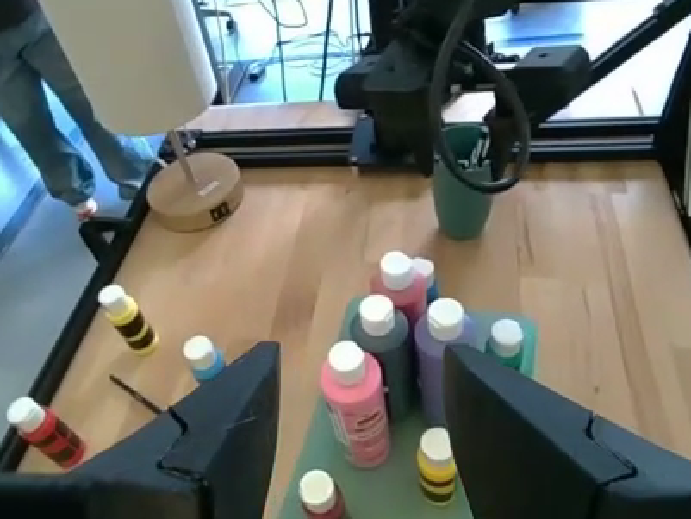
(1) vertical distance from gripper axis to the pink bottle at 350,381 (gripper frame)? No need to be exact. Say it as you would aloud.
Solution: Down: seventeen centimetres.
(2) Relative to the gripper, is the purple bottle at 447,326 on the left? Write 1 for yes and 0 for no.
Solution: 0
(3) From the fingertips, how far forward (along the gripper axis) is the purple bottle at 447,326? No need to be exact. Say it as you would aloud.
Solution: Twenty-nine centimetres.
